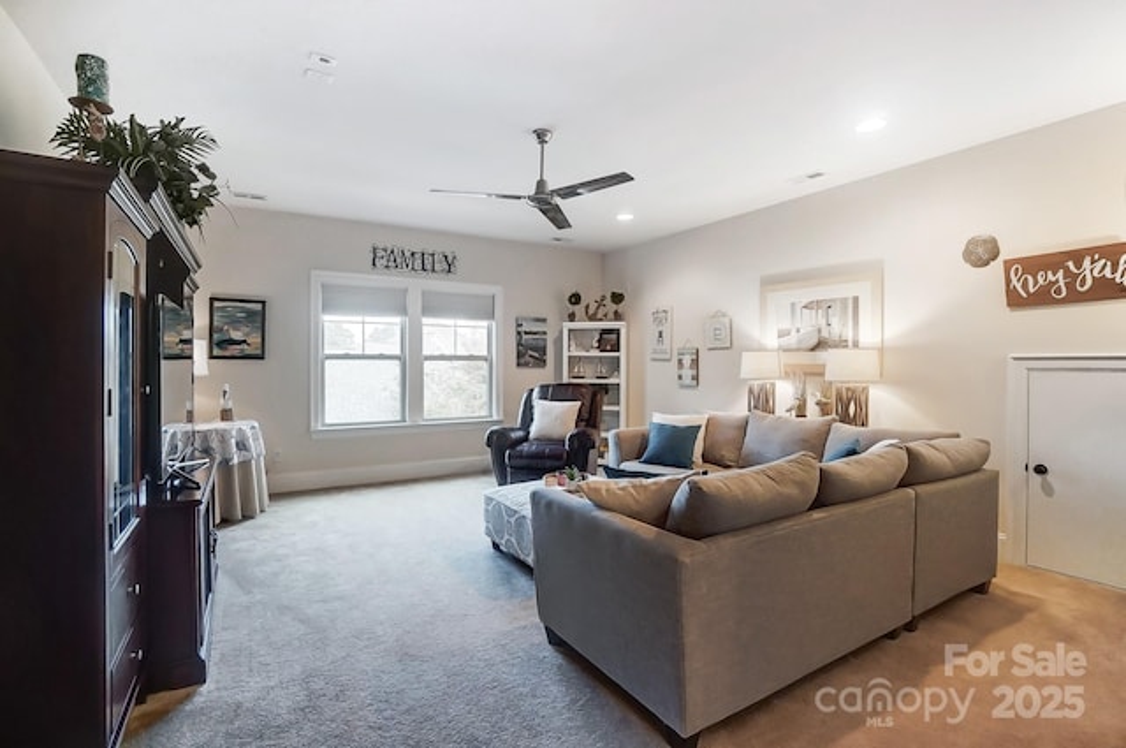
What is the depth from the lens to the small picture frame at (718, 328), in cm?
562.5
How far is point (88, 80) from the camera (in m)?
1.894
